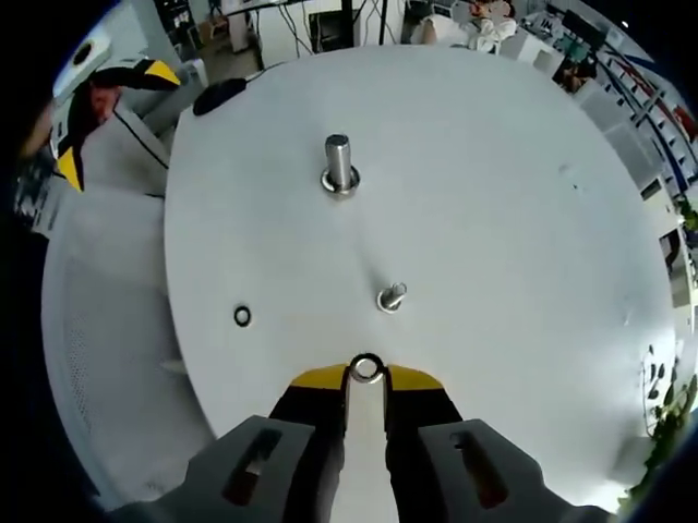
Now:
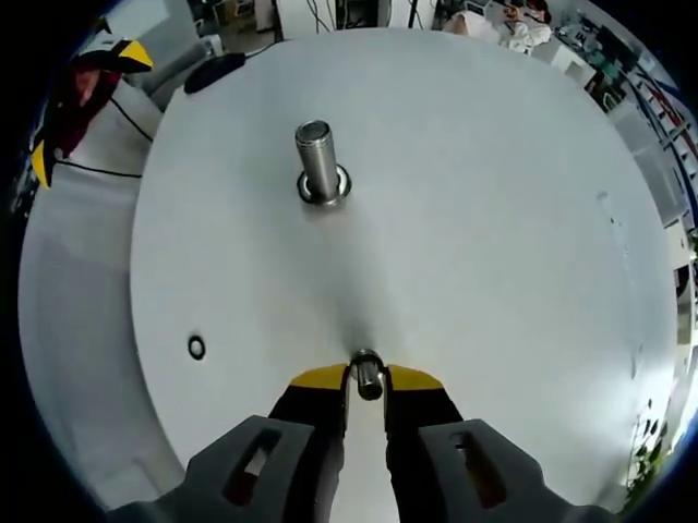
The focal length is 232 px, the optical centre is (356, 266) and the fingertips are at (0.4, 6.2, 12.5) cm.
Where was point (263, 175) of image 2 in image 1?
[286, 175]
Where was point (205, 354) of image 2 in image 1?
[251, 321]
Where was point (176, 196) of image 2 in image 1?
[207, 198]
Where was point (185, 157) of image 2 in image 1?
[211, 167]
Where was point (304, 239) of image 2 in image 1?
[326, 224]
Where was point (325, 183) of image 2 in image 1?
[342, 176]
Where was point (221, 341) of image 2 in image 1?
[267, 310]
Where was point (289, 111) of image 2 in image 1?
[298, 124]
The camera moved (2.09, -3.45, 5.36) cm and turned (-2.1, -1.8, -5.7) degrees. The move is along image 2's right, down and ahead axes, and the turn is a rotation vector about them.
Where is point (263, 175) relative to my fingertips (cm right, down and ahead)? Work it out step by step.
In image 1: (286, 175)
Lens distortion: too large to triangulate
Estimated depth ≈ 16.9 cm
Right of the camera ≈ -7.7 cm
Down from the camera ≈ -7.5 cm
From the fingertips = (right, down, depth) - fingertips = (-7.7, -7.5, 16.9) - (0.4, 6.2, 12.5) = (-8.1, -13.7, 4.4) cm
Between the fingers? no
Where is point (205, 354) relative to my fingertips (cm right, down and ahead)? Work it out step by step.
In image 1: (251, 321)
Lens distortion: too large to triangulate
Estimated depth ≈ 13.6 cm
Right of the camera ≈ -11.2 cm
Down from the camera ≈ 6.5 cm
From the fingertips = (right, down, depth) - fingertips = (-11.2, 6.5, 13.6) - (0.4, 6.2, 12.5) = (-11.6, 0.3, 1.1) cm
Between the fingers? no
